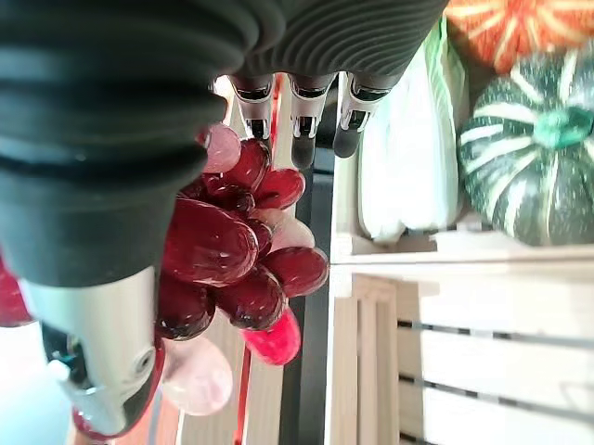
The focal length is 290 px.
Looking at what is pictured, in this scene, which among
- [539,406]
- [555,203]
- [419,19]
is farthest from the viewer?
[539,406]

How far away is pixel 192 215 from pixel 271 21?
1.94 inches

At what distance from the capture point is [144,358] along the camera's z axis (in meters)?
0.073

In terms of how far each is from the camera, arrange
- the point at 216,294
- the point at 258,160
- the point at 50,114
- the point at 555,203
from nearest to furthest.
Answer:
1. the point at 50,114
2. the point at 216,294
3. the point at 258,160
4. the point at 555,203

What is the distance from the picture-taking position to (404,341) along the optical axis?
44.1cm

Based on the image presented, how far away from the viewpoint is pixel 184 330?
9.4 centimetres

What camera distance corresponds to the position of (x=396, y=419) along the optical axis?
42.8 cm

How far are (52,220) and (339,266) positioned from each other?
34.6 centimetres

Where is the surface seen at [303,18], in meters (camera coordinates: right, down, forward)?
(0.005, -0.047, 0.064)

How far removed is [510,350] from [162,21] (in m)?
0.460

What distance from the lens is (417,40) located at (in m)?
0.083

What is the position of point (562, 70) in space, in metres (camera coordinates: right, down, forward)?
(0.263, -0.154, 0.271)

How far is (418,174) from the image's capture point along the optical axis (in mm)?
349

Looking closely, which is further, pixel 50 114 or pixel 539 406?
pixel 539 406

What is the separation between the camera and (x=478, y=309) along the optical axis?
15.07 inches

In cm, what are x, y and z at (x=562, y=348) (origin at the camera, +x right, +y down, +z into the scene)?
(31.2, 12.5, 32.3)

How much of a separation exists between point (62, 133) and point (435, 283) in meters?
0.460

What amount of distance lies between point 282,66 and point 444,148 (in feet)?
1.051

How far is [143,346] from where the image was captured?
0.231 ft

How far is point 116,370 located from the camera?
2.69 inches

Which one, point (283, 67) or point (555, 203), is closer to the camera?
point (283, 67)

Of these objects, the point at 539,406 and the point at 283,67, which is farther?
the point at 539,406

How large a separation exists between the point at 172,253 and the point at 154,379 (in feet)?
0.121
